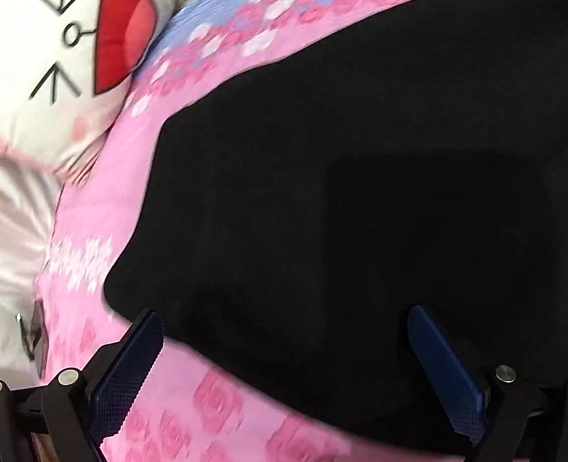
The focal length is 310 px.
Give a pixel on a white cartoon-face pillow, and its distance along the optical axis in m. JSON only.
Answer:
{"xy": [53, 72], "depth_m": 0.296}

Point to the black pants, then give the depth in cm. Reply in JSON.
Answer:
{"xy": [406, 190], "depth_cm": 12.0}

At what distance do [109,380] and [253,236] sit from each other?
0.321ft

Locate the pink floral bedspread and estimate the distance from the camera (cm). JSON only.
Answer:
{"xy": [232, 439], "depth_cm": 14.0}

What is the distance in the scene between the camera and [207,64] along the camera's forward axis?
0.943 feet

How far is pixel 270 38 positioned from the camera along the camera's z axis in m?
0.238

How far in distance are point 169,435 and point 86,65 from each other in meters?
0.460

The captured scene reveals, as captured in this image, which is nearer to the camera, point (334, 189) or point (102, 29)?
point (334, 189)

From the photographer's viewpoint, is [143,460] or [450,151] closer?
[450,151]

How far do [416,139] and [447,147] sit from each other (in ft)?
0.047

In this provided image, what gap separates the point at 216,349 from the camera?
15.3cm

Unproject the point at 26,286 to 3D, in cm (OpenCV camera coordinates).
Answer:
(-50.4, 11.1, 43.3)

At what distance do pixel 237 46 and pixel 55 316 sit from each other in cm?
42.7

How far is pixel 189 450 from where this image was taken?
152 millimetres

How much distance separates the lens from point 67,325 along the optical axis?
11.90 inches

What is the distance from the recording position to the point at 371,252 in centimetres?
12.2

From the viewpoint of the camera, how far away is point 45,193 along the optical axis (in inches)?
18.69

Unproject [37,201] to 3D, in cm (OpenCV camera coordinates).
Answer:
(-48.9, -5.5, 46.2)

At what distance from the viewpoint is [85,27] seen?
0.297 m

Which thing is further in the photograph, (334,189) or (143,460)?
(143,460)
